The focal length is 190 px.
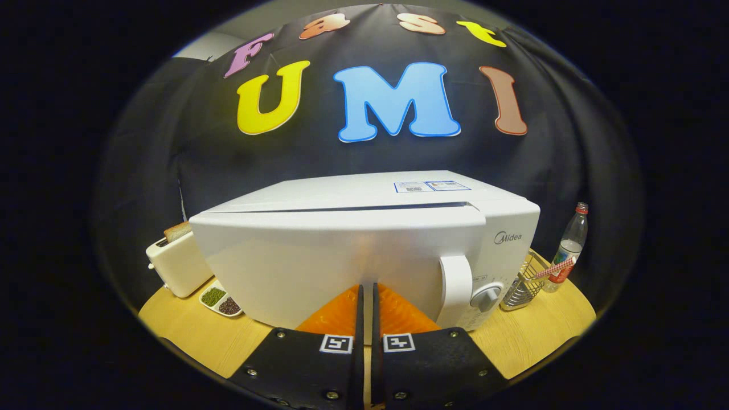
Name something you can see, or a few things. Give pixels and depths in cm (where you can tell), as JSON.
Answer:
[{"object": "wire rack", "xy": [524, 285]}, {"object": "wooden table", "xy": [193, 336]}, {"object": "round dial", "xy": [487, 297], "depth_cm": 13.9}, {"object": "red-capped plastic bottle", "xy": [569, 247]}, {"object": "cream toaster", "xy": [173, 265]}, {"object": "white microwave", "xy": [364, 199]}]

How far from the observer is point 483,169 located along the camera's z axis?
454 mm

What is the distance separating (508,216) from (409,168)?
1.317 ft

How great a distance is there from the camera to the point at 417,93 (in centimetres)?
40.9

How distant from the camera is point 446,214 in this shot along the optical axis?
12.1cm

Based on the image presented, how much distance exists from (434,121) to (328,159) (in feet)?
1.07

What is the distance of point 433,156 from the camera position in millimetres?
468

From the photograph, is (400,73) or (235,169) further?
(235,169)

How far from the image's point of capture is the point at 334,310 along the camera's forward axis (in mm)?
100

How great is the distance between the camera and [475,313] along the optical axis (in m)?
0.17

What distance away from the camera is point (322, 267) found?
0.14 metres

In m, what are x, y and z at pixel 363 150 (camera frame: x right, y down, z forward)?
(-0.016, -0.198, 0.490)

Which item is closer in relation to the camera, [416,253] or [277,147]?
[416,253]

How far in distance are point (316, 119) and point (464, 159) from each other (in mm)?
446

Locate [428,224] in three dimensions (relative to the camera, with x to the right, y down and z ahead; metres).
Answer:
(0.038, 0.009, 0.117)

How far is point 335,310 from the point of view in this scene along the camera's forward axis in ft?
0.33

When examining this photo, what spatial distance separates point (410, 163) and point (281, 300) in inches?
18.21
